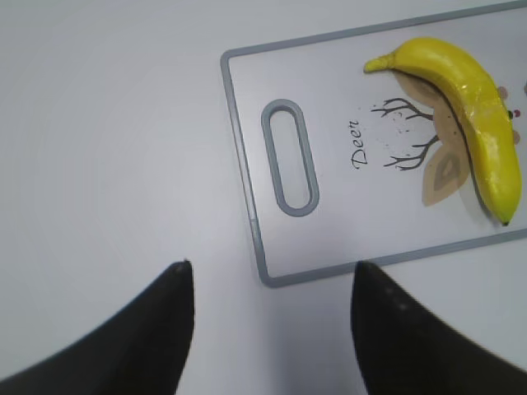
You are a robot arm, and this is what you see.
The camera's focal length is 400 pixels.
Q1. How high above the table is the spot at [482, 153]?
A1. 3.0 centimetres.

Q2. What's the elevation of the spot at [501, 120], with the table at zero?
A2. 3.4 centimetres.

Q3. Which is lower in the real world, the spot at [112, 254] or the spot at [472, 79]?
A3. The spot at [112, 254].

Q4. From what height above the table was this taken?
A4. 37.4 centimetres.

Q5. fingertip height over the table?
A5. 25.0 centimetres.

